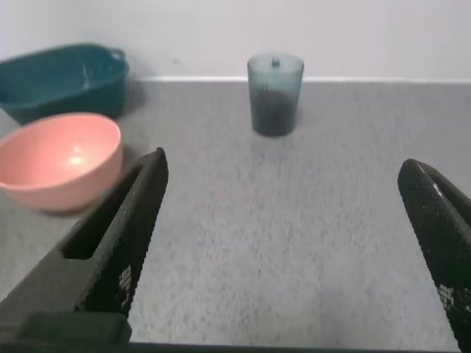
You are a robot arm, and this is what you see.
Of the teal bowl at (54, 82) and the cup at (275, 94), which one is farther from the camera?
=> The teal bowl
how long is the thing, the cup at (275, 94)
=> 13.3 cm
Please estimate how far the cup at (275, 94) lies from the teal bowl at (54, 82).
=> 43.4 cm
